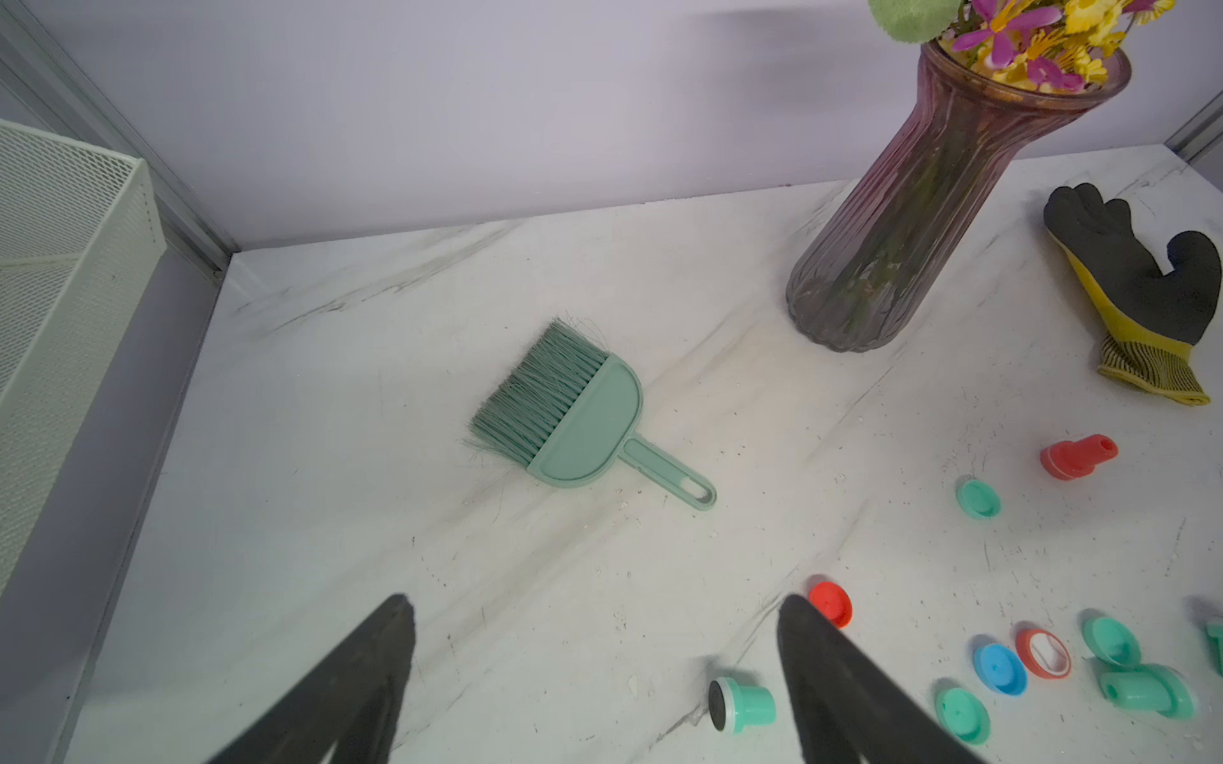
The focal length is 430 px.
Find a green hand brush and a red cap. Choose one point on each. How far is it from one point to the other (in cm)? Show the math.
Green hand brush: pixel (558, 417), depth ≈ 35.2 cm
Red cap: pixel (830, 598), depth ≈ 29.4 cm
Difference in the image plane ≈ 22.2 cm
Depth difference = 35.2 - 29.4 = 5.8 cm
Total distance = √(difference in the image plane² + depth difference²) = √(22.2² + 5.8²) = 22.9 cm
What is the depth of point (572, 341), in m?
0.39
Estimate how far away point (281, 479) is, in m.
0.34
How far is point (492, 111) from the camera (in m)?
0.41
